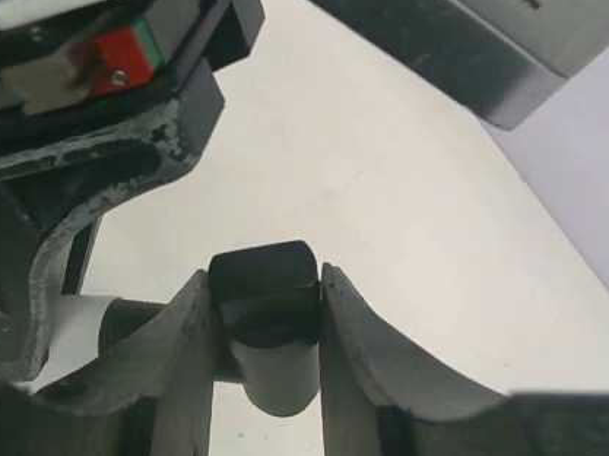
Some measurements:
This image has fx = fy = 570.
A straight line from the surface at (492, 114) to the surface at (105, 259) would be 301 millimeters long.
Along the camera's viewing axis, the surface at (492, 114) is 73 millimeters out.
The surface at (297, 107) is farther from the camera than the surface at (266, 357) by 340 millimeters.
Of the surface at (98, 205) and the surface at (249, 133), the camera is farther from the surface at (249, 133).
